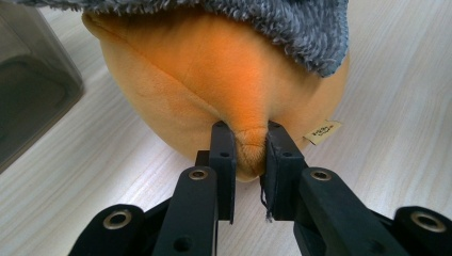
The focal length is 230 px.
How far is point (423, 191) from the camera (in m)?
0.148
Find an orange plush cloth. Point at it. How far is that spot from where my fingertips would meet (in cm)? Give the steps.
Where the fingertips would meet: at (247, 141), depth ~ 11.2 cm
Orange plush cloth: at (202, 72), depth ~ 10.7 cm
Forward = object depth - fingertip depth = 10.7 - 11.2 = -0.5 cm
Right of the fingertips ~ -2.1 cm
Down from the fingertips ~ -3.2 cm
Total distance = sqrt(forward**2 + right**2 + down**2) = sqrt((-0.5)**2 + (-2.1)**2 + (-3.2)**2) = 3.9 cm
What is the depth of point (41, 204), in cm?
15.9
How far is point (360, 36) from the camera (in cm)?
23.5
